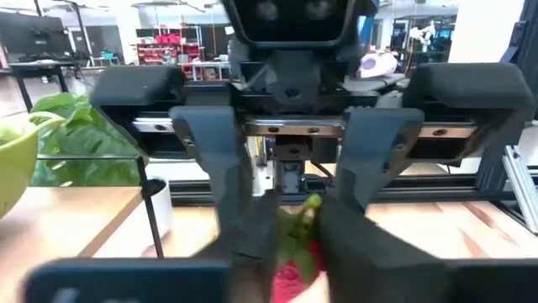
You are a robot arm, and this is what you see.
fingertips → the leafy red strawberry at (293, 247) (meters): 0.019
